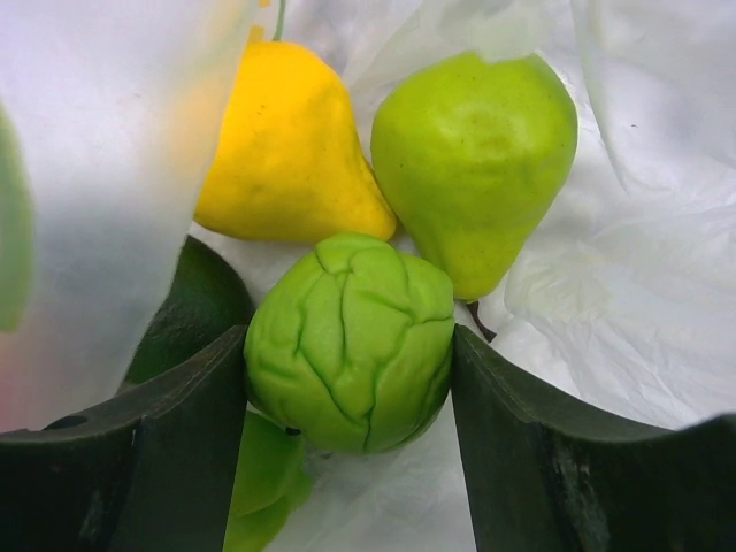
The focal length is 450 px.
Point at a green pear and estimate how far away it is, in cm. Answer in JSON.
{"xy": [474, 140], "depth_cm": 13.5}
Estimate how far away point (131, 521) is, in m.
0.07
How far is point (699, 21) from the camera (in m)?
0.22
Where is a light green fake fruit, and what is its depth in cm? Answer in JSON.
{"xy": [349, 339], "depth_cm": 11.5}
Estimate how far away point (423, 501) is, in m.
0.18
